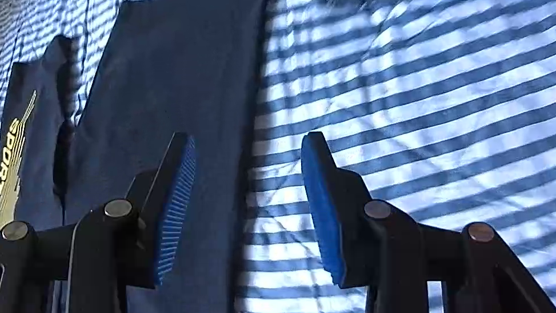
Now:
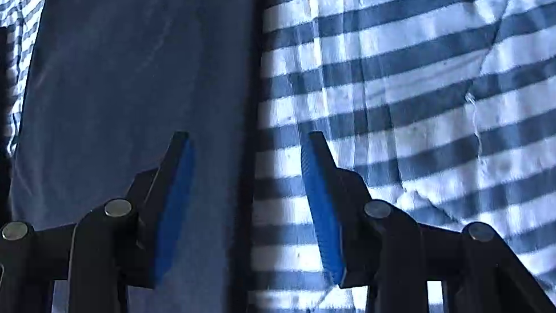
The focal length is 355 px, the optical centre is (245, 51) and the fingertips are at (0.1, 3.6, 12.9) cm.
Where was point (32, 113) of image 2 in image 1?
[100, 92]
